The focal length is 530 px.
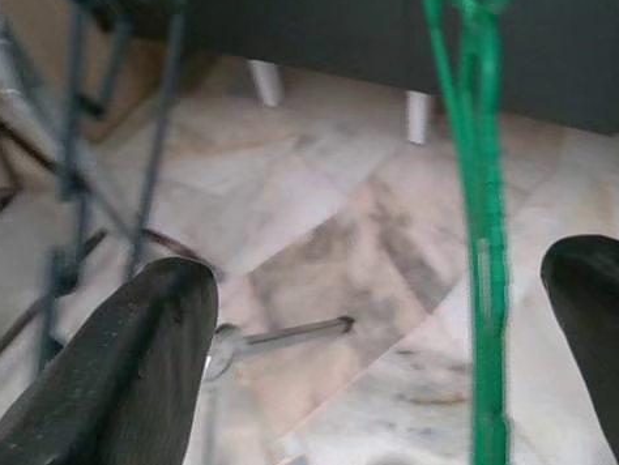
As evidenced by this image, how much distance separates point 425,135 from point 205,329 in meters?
1.144

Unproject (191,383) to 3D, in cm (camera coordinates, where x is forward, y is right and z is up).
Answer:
(9.0, -2.0, -2.5)

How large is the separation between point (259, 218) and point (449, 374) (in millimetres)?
505

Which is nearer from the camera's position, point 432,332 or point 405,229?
point 432,332

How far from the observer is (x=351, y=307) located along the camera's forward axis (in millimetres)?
976

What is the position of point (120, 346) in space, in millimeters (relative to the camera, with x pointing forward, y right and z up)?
(68, -23, -14)

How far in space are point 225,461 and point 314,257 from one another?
40.1cm

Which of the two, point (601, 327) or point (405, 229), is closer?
point (601, 327)

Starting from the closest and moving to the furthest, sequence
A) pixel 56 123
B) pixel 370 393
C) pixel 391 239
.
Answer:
pixel 56 123
pixel 370 393
pixel 391 239

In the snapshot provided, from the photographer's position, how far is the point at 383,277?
39.59 inches

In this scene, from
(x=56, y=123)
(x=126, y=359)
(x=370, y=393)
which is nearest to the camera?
(x=126, y=359)

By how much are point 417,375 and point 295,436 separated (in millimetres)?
222

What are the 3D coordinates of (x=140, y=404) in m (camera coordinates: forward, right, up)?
(0.067, -0.021, -0.021)

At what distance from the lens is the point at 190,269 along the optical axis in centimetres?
9.5

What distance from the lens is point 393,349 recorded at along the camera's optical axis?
914 millimetres

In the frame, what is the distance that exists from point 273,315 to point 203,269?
2.958ft

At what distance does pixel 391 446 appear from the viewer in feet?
2.684

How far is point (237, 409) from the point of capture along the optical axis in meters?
0.892

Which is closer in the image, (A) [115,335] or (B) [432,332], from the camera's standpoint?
(A) [115,335]

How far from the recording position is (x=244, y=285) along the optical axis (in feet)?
3.407

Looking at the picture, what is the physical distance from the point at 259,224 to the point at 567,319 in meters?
1.048

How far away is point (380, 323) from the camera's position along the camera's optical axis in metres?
0.947

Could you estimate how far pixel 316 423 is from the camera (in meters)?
0.858
